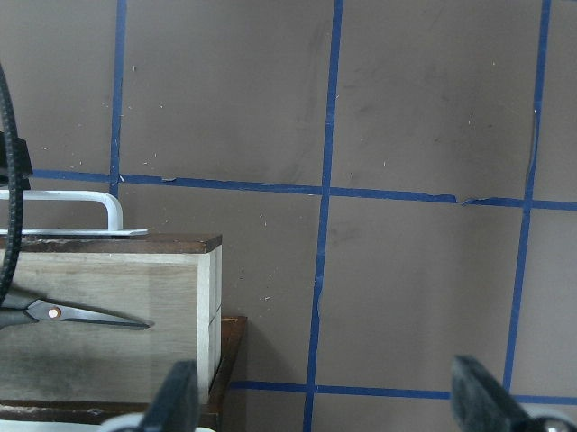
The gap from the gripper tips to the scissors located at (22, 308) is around 255 mm.
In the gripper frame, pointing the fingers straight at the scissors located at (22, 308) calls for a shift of 210 mm left and 24 mm down.
